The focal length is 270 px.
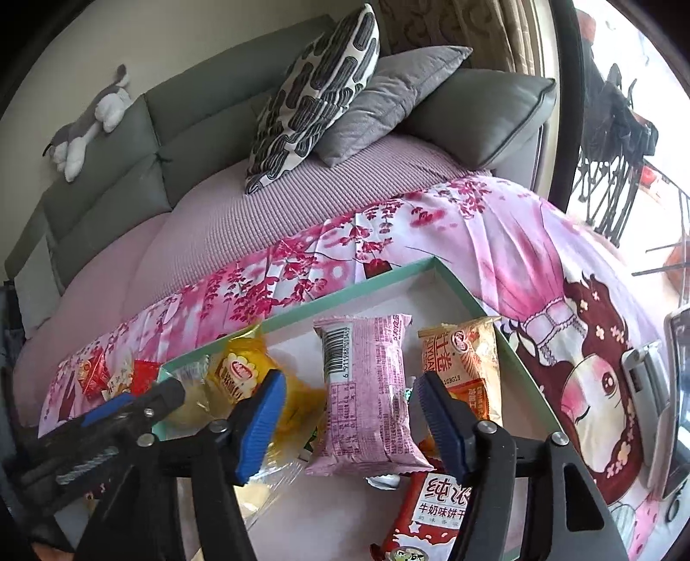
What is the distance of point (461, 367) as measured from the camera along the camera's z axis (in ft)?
0.480

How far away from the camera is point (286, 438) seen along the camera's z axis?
16.1 centimetres

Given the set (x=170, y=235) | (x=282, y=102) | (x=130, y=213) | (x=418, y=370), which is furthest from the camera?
(x=130, y=213)

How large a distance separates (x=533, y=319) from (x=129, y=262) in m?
0.867

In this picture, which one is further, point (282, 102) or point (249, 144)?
point (249, 144)

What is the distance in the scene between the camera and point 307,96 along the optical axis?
0.341 metres

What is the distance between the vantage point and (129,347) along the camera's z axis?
0.291 m

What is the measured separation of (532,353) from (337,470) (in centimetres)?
17.1

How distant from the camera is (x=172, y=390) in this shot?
0.129m

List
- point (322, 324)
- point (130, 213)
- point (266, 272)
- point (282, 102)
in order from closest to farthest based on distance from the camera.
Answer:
point (322, 324)
point (266, 272)
point (282, 102)
point (130, 213)

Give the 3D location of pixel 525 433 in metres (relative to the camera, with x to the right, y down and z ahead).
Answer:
(0.121, 0.088, 0.137)

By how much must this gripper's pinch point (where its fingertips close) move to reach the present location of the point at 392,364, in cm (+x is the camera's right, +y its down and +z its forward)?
(2.1, -0.5, 0.7)

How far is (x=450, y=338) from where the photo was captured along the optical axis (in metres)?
0.160

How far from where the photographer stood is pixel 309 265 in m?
0.300

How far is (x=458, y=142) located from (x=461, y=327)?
407mm

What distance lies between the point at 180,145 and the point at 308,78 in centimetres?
65.5

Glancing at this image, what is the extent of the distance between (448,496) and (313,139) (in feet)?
1.721

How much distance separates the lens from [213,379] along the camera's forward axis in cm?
17.8

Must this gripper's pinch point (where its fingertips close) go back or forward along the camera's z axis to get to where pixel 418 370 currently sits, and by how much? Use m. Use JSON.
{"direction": "forward", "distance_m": 0.063}

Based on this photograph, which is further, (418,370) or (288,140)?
(288,140)

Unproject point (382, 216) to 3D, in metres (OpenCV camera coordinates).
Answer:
(0.042, -0.111, 0.324)

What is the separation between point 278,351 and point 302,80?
0.432 meters

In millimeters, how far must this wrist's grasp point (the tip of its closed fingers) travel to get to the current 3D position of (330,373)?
14

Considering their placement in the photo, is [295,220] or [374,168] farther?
[374,168]

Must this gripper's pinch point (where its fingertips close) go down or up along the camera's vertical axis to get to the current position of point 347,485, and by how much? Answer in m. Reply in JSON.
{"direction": "down", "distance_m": 0.086}

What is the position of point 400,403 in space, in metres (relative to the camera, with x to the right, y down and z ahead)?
(0.025, 0.048, 0.121)

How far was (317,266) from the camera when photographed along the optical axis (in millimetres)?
296
